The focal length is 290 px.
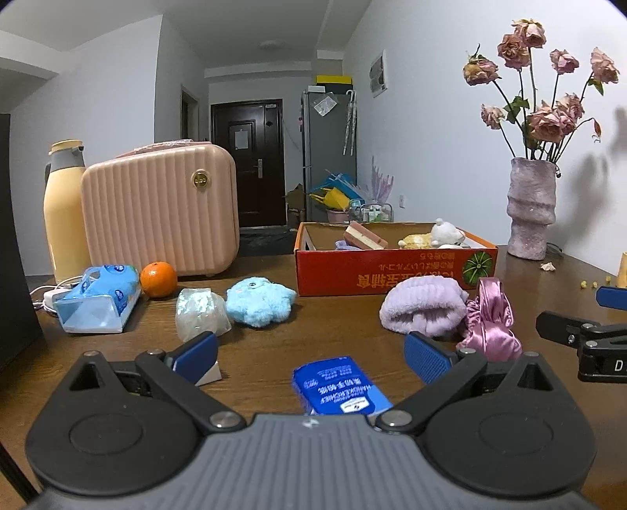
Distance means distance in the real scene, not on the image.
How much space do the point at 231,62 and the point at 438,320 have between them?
15.551 feet

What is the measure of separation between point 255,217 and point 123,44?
134.39 inches

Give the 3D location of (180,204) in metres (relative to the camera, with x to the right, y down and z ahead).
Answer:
(-0.222, -0.097, 0.453)

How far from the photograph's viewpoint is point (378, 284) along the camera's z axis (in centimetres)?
42.2

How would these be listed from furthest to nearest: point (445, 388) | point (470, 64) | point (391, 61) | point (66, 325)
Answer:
point (391, 61) → point (470, 64) → point (66, 325) → point (445, 388)

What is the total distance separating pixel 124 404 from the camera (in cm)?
5.6

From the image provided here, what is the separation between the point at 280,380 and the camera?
254 mm

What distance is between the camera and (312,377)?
219 mm

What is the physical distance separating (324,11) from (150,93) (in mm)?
1960

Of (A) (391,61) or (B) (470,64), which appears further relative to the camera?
(A) (391,61)

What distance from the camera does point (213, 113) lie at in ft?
13.734

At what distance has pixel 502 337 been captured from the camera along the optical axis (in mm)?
214

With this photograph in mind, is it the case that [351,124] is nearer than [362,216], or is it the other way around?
[362,216]

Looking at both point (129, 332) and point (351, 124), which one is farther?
point (351, 124)

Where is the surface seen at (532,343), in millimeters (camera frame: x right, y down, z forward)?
(264, 98, 268)

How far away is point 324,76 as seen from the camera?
281.1cm

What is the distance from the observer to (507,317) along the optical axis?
0.279m

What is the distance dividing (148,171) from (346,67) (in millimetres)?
3457

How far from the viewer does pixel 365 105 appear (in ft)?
8.185

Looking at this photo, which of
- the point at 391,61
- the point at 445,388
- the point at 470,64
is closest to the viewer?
the point at 445,388

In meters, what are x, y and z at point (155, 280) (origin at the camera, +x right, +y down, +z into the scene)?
(-0.243, 0.028, 0.410)

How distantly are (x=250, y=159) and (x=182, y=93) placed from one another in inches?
69.47

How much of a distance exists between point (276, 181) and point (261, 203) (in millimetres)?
441
